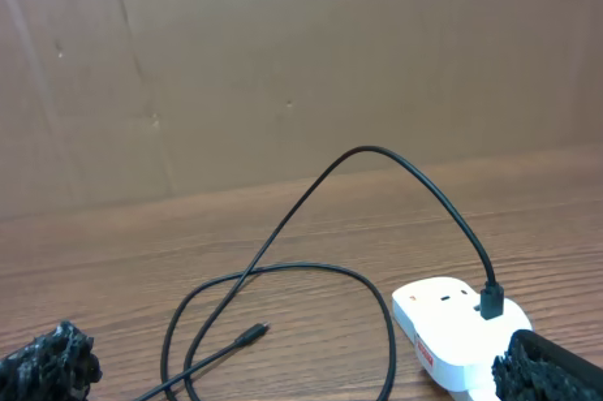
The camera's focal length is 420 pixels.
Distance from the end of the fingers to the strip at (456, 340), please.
~7.7 inches
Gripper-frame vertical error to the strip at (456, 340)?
down: 4.6 inches
